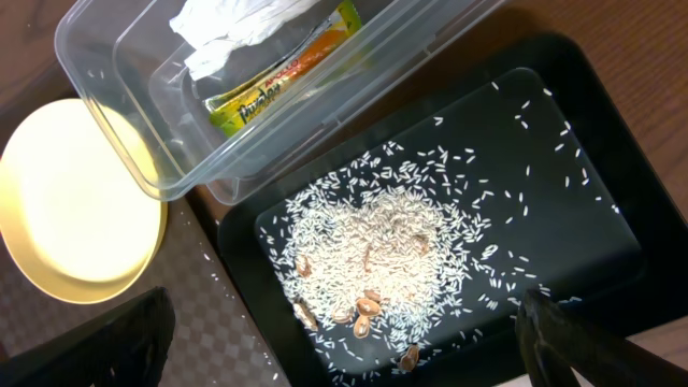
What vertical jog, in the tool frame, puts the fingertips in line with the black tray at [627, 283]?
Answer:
down 0.082 meters
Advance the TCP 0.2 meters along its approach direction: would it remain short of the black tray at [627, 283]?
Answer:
no
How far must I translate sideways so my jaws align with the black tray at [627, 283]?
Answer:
right 0.192 meters
